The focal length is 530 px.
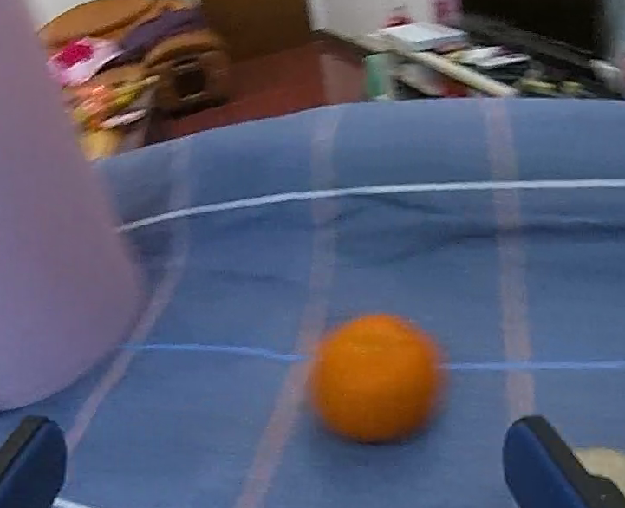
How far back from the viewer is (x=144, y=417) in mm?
205

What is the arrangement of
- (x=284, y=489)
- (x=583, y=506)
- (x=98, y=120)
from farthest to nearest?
1. (x=98, y=120)
2. (x=284, y=489)
3. (x=583, y=506)

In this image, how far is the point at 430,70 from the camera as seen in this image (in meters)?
1.845

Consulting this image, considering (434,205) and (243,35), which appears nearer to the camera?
(434,205)

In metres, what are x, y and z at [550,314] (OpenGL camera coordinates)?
(0.103, -0.025, -0.212)

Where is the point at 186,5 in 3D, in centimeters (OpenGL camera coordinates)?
(-83.4, 170.0, -327.1)

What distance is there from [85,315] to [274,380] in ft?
0.314

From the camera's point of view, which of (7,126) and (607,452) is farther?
(7,126)

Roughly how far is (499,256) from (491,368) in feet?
0.186

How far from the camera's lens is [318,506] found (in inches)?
6.32

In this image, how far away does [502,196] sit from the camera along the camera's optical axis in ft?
0.771

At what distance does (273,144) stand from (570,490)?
0.236 m

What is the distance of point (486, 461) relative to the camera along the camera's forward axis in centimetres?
16.6

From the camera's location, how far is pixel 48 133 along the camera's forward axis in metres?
0.207

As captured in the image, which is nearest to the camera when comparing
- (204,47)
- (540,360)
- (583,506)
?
(583,506)

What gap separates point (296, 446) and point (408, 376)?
48 mm

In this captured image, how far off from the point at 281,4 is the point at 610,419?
4264 mm

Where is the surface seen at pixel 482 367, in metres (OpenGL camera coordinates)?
(0.068, -0.045, -0.200)

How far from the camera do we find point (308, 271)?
25.9cm

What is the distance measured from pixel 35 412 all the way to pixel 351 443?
0.148 meters

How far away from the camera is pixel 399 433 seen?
6.75 inches

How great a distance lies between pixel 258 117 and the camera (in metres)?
2.855

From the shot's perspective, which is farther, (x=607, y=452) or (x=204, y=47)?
(x=204, y=47)
